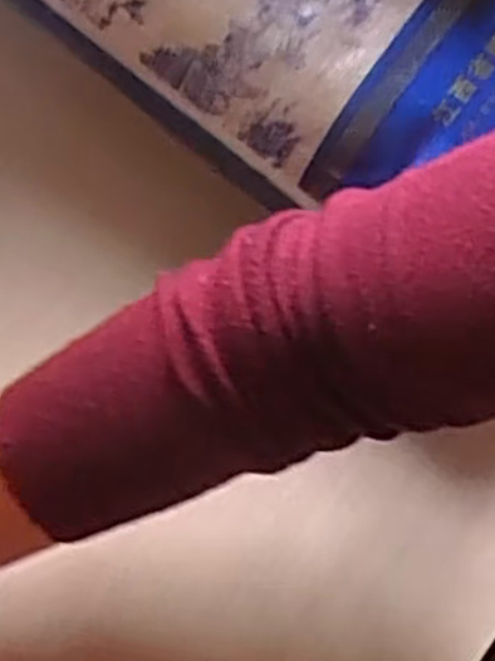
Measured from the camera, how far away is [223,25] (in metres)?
0.380

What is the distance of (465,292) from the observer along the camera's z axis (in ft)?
0.829

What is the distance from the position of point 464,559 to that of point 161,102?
0.235 m

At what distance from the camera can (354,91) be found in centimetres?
36.9

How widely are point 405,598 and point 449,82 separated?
0.701 ft

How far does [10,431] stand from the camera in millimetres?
345

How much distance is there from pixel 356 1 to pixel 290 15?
0.027m

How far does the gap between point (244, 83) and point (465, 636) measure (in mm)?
242

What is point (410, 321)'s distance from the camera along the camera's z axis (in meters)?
0.271

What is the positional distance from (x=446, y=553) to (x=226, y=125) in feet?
0.663

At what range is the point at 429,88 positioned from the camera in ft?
1.178

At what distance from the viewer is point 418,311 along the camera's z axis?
26.6cm

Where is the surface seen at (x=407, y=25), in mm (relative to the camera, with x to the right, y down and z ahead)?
(62, -118, 359)

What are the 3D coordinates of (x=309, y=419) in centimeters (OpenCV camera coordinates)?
(2.1, 2.8, 32.9)

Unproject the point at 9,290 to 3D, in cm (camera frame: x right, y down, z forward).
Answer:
(-11.5, -2.1, 48.0)

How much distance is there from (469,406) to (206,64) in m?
0.184

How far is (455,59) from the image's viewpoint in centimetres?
35.7

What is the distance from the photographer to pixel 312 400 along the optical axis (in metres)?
0.319
